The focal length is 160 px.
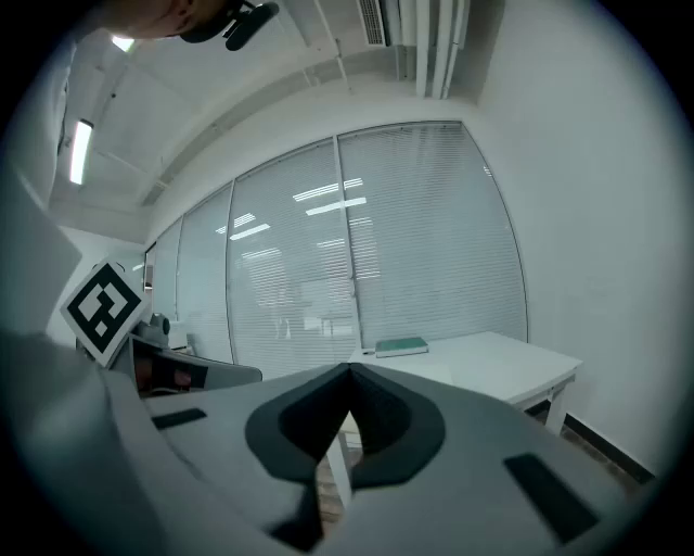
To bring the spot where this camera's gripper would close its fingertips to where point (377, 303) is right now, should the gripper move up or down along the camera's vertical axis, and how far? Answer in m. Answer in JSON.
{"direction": "down", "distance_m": 0.093}

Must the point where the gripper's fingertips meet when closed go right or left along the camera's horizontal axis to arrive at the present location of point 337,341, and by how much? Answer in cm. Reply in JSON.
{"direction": "left", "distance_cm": 5.9}

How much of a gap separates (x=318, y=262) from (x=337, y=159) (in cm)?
83.6

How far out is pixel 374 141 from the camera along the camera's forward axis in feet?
3.519

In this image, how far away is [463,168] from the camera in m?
0.881

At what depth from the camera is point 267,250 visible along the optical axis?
120.3 cm

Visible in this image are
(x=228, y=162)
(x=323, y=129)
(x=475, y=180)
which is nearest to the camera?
(x=475, y=180)

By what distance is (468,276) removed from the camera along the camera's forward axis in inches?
32.66

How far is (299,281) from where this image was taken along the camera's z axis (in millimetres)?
1100

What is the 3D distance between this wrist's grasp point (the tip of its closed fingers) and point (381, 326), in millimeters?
883

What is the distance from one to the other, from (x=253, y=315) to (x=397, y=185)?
4.719 ft

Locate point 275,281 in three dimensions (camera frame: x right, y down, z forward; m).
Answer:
(-0.532, 0.022, 1.154)

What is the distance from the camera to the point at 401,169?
0.994 metres

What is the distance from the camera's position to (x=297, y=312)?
3.563 feet

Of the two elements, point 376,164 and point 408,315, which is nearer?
point 408,315

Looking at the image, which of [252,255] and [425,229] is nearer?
[425,229]

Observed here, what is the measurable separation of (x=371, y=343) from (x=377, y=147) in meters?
1.413

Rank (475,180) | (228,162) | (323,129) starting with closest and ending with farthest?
(475,180), (323,129), (228,162)

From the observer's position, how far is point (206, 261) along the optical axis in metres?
1.423

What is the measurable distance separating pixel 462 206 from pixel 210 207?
2460 millimetres

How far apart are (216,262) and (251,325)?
0.774m

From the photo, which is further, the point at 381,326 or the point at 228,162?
the point at 228,162

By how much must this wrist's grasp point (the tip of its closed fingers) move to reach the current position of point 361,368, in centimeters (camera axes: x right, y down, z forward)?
(1.5, 0.2, -1.2)

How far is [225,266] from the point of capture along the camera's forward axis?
131.5 centimetres

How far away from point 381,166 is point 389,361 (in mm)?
1226

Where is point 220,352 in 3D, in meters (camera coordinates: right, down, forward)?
(-1.230, 0.709, 1.273)

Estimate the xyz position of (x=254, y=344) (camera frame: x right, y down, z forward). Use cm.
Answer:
(-75.7, 53.1, 116.9)
